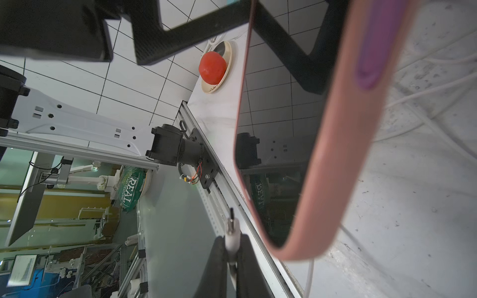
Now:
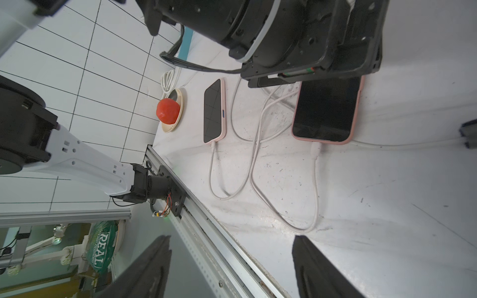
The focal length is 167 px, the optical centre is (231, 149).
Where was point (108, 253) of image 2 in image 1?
[135, 195]
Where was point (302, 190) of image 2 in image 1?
[399, 234]
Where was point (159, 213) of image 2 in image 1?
[187, 178]
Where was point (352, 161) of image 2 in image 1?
out of view
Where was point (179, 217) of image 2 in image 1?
[207, 191]
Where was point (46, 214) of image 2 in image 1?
[84, 149]
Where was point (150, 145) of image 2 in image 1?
[185, 102]
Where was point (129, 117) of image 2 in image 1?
[168, 66]
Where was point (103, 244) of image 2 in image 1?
[132, 187]
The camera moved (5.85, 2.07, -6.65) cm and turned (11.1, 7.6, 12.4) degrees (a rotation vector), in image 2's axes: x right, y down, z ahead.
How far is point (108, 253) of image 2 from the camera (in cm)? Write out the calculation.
Match in image 1: (135, 195)
Lens distortion: small, but non-square pixels can throw off triangulation
Estimated depth ≈ 69.3 cm
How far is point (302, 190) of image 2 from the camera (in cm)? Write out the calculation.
Match in image 1: (399, 234)
Lens distortion: small, but non-square pixels can throw off triangulation
Estimated depth ≈ 23.7 cm
